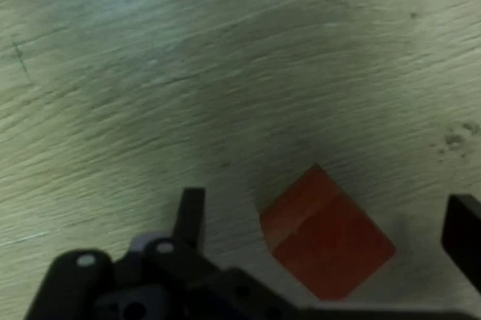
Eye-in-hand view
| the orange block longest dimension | 54 millimeters |
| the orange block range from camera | 180 millimeters |
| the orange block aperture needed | 38 millimeters |
